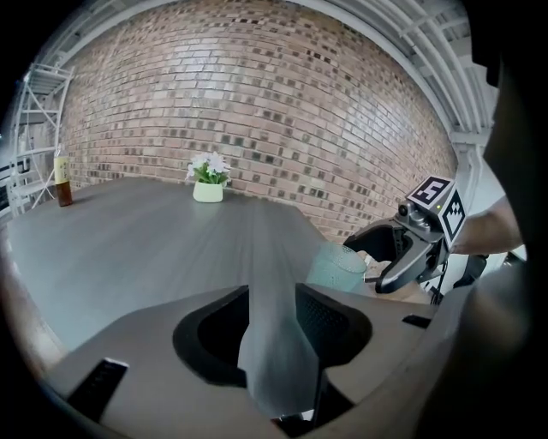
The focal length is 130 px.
### What's the camera's distance to the spot at pixel (185, 121) in metres? Return JSON.
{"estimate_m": 0.530}

### Distance from camera: which is greater, the spot at pixel (197, 179) or the spot at pixel (323, 167)? Return JSON.
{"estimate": "spot at pixel (323, 167)"}

### Can you tell how far the spot at pixel (294, 277) is from the camera in metres? Return JSON.
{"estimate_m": 0.244}

### What's the z-distance of the spot at pixel (160, 167) from the camera in metres? Return JSON.
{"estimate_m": 0.599}

### Which is the more faraway one, the spot at pixel (169, 258) or the spot at pixel (172, 240)? Return JSON.
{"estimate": "spot at pixel (172, 240)"}

### How far off is the spot at pixel (172, 240) from the spot at pixel (185, 121) in metres? Return JSON.
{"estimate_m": 0.706}

